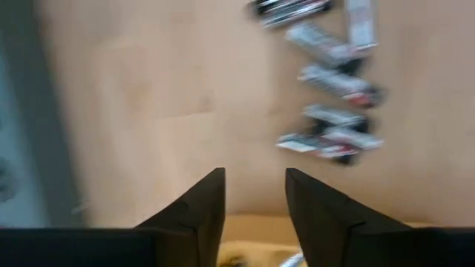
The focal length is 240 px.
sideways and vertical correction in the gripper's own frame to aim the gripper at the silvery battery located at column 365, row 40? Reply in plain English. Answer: Go 66 mm to the right and 61 mm up.
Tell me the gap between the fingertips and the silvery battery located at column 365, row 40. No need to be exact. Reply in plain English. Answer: 108 mm in a straight line.
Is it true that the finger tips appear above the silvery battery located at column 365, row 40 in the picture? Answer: No.
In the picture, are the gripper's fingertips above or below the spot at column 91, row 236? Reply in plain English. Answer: The gripper's fingertips appear above the spot at column 91, row 236 in the picture.
